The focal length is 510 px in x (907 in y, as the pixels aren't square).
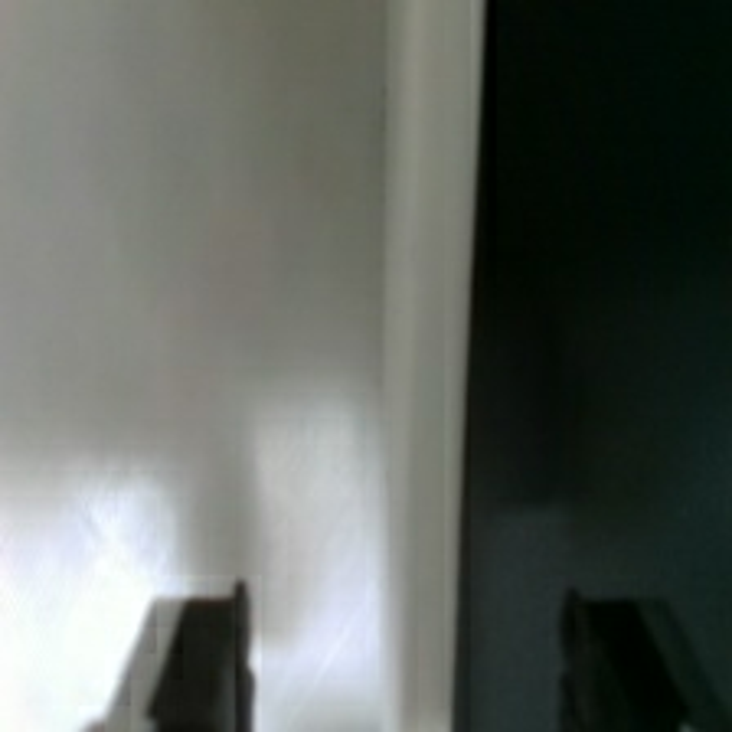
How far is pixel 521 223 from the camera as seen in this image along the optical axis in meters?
0.087

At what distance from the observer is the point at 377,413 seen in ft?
0.284

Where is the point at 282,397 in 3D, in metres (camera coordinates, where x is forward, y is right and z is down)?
(0.089, -0.015, 0.004)

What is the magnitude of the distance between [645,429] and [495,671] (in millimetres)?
39

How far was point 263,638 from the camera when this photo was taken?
98 mm

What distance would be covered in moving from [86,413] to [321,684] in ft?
0.167

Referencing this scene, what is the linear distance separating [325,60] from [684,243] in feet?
0.212

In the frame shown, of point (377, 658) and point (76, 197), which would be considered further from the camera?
point (377, 658)

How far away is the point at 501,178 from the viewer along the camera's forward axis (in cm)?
8.5

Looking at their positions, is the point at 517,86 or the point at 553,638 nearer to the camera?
the point at 517,86

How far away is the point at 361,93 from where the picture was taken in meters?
0.080

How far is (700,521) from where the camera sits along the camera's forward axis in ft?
0.335

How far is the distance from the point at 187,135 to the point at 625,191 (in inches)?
2.82

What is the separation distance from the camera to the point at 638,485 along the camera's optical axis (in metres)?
0.099

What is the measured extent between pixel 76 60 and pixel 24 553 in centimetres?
4.9

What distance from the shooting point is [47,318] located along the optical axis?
8.2cm

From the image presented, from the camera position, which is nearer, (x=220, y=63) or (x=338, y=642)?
(x=220, y=63)

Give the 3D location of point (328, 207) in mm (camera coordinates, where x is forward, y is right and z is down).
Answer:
(83, -7, -14)

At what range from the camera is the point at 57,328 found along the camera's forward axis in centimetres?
8.3

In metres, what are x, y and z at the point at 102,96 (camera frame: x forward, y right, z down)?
(0.076, -0.039, -0.022)

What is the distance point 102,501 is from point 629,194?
9.5 cm
